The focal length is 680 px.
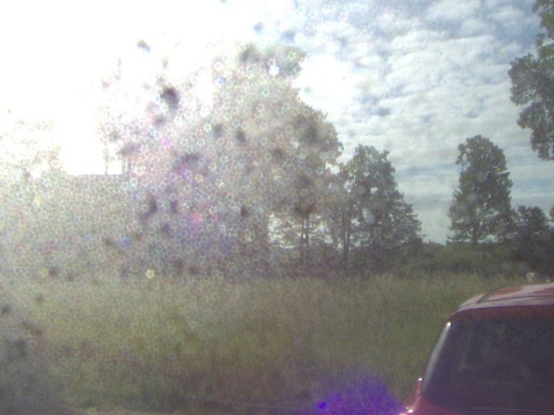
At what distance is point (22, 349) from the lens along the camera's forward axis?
8.39 m

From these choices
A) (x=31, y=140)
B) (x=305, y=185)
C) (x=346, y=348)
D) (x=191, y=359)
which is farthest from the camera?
(x=31, y=140)

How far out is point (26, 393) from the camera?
8.24 meters

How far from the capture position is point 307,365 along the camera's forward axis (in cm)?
789

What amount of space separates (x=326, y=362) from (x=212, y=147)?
5062 centimetres

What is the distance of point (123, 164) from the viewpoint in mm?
48131

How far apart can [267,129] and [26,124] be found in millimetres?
30285

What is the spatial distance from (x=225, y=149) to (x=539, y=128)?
72.1ft

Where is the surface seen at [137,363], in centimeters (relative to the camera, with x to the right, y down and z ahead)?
(-181, 193, 861)

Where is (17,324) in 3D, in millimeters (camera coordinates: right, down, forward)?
(-3289, 1415, 8411)

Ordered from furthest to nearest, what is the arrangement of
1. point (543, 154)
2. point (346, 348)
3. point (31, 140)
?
1. point (31, 140)
2. point (543, 154)
3. point (346, 348)

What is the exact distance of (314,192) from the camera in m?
54.9

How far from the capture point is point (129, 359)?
8.73 m

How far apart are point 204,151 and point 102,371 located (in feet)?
162

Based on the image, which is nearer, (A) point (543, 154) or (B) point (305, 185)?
(A) point (543, 154)

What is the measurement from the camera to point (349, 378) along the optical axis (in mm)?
7404

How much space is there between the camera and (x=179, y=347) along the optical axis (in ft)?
28.7

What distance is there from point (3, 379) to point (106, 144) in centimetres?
4879

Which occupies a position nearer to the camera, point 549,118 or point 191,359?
point 191,359

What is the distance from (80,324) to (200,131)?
44.0 meters

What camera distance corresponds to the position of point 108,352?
9099 mm

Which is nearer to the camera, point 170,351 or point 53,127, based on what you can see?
point 170,351

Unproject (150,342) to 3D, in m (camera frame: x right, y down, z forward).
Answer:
(-1.70, 1.73, 8.95)
